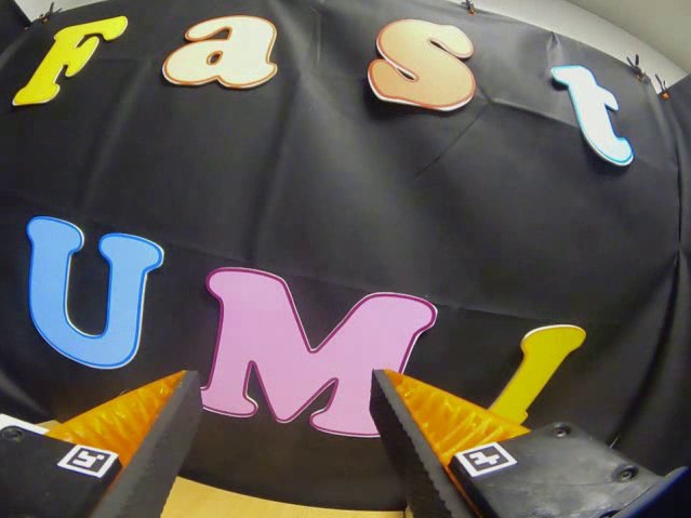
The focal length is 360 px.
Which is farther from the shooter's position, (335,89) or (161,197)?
(335,89)

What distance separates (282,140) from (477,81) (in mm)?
420

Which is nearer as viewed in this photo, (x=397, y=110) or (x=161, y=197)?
(x=161, y=197)

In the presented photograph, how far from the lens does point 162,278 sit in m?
0.502

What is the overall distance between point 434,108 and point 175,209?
19.53 inches

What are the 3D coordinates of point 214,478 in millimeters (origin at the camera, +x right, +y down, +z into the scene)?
(-247, 559, 579)

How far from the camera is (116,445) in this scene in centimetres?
7.4

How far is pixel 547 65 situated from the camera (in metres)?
0.605

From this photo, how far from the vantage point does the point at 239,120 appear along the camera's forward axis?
53.5cm

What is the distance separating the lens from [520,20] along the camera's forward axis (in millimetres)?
691

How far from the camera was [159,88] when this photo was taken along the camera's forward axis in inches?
20.73

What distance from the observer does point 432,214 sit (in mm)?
542

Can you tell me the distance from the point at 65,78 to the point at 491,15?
1.085m

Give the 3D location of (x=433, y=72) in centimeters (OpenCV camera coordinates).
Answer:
(19.1, -40.1, 57.8)

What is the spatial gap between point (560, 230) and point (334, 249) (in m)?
0.417

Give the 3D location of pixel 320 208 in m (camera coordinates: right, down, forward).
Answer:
(-0.037, -0.088, 0.526)

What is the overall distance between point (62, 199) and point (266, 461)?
69.1cm

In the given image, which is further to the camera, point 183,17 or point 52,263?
point 183,17

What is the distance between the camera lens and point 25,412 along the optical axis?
43.2 centimetres

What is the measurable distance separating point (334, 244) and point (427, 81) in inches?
15.78

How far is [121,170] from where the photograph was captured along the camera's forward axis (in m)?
0.499
